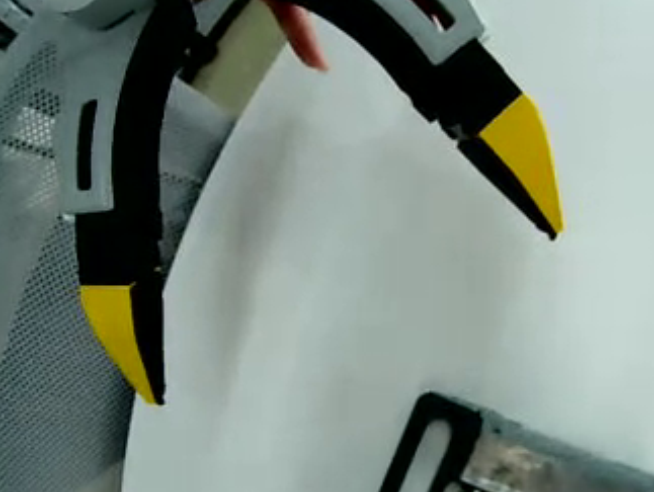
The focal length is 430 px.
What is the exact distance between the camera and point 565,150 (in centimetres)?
19.0

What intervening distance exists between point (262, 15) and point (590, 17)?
56.41 inches

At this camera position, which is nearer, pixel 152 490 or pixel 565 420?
pixel 565 420

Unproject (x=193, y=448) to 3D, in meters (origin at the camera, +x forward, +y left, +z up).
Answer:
(0.216, 0.082, -0.107)

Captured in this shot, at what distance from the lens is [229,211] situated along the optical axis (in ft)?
0.815

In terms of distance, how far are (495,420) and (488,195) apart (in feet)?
0.348

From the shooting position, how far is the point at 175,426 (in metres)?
0.225

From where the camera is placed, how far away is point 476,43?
0.117 meters

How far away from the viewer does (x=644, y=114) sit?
18.1 cm

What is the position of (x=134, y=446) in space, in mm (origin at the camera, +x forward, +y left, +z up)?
(233, 130, -115)

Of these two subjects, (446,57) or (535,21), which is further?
(535,21)

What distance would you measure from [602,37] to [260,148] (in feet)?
0.714

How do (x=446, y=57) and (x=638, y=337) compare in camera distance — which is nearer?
(x=446, y=57)

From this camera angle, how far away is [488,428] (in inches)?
5.29

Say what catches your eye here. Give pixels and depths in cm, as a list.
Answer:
- vise (450, 440): 16.8 cm

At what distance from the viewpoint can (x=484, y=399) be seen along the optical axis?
17.0 centimetres

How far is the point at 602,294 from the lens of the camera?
0.538 ft

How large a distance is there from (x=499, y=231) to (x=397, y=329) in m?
0.066
